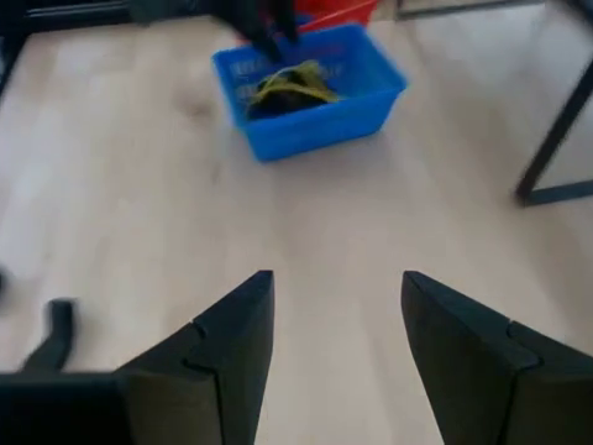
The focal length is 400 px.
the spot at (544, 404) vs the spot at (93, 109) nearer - The spot at (544, 404)
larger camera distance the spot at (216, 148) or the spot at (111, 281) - The spot at (216, 148)
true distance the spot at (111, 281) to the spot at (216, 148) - 154 millimetres
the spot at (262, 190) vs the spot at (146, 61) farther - The spot at (146, 61)
